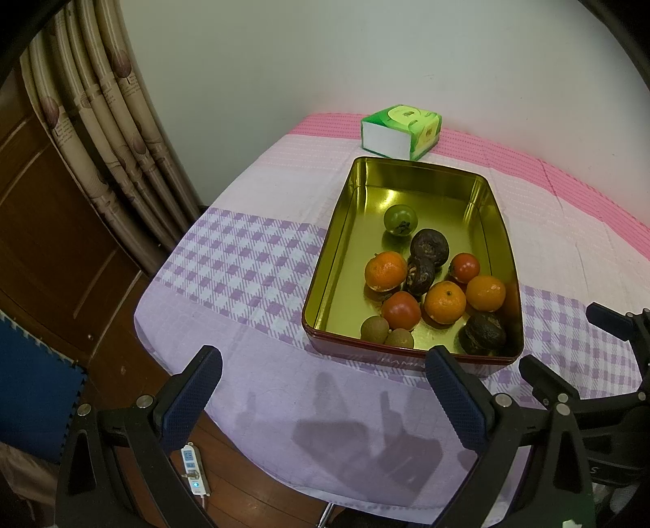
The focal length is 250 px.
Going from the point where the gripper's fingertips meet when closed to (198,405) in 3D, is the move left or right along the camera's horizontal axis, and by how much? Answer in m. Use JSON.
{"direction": "left", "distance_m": 0.047}

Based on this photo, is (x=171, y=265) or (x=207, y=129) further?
(x=207, y=129)

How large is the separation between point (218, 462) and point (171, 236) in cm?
93.1

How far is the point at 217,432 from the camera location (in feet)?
2.06

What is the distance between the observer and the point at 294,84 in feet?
1.61

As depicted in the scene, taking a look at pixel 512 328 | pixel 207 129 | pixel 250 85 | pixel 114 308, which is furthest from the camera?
pixel 114 308

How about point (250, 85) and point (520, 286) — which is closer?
point (520, 286)

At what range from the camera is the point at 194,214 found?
3.449ft

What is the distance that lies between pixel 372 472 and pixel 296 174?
0.39 m

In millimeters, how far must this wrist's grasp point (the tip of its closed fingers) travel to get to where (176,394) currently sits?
80

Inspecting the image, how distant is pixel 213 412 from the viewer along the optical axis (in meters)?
0.19

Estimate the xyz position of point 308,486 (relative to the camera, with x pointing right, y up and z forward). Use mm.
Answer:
(-12, -168, 149)

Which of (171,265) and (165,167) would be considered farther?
(165,167)

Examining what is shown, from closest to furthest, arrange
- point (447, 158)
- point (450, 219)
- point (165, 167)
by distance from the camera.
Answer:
point (450, 219) < point (447, 158) < point (165, 167)

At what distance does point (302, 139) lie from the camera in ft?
1.48

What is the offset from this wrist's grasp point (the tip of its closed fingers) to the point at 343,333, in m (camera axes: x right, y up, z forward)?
(0.017, -0.016, 0.088)

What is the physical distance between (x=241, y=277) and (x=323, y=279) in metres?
0.10

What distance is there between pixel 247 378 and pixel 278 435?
59mm

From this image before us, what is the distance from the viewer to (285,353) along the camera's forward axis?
21.5 centimetres

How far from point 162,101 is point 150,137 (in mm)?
158

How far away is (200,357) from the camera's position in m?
0.09

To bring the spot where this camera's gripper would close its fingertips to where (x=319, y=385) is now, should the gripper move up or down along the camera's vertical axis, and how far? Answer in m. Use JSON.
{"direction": "down", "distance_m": 0.056}

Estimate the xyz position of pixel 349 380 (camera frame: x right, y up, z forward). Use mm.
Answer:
(22, -86, 195)

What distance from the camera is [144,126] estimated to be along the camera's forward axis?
65.1 cm

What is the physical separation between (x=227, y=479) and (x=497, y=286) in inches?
32.93

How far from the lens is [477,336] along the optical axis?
176 mm

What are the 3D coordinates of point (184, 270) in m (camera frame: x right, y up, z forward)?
(-0.179, 0.007, 0.287)
